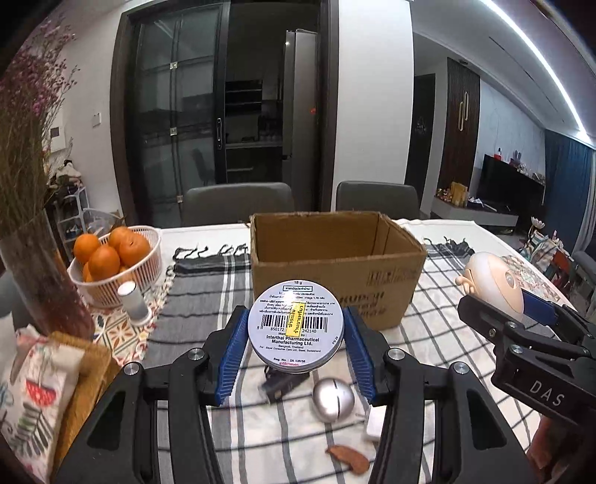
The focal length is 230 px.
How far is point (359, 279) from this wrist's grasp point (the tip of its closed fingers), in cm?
15.3

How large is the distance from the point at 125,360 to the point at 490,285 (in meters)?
0.454

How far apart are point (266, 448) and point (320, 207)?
155.2cm

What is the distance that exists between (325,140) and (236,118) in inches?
90.57

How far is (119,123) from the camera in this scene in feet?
3.467

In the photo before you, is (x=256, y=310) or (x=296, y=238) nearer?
(x=256, y=310)

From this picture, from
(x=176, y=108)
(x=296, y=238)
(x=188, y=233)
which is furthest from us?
(x=176, y=108)

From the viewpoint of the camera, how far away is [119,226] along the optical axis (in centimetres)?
133.3

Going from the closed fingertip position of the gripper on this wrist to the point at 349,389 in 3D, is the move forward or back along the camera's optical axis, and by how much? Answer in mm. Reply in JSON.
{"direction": "forward", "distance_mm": 110}

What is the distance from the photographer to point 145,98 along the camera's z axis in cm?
107.1

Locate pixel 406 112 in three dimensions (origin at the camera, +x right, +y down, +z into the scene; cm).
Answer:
(80.5, -102.0, 129.5)

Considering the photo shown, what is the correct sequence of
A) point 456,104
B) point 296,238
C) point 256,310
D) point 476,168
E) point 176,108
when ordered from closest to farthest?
1. point 256,310
2. point 296,238
3. point 176,108
4. point 456,104
5. point 476,168

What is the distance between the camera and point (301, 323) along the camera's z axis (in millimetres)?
108

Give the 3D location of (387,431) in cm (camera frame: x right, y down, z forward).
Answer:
(2.6, 5.0, 4.6)

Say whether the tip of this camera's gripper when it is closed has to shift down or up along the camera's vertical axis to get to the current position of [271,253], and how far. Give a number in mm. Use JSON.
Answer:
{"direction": "up", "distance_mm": 34}

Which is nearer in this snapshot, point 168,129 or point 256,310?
point 256,310

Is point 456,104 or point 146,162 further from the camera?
point 456,104

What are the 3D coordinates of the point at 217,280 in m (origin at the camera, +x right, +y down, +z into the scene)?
(-0.161, 0.057, 0.455)

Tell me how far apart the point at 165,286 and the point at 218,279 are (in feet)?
0.391

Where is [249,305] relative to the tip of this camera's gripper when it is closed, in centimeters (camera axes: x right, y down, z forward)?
(-8.2, 5.9, 26.6)

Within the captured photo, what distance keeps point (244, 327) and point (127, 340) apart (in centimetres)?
34.6

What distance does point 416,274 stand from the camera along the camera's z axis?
0.275 m

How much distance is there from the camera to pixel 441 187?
244.1 centimetres

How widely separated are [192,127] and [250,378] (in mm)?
1559

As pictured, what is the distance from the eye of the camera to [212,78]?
111.1cm

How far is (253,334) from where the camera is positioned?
10.7 cm

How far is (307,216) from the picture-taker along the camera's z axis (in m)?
0.372
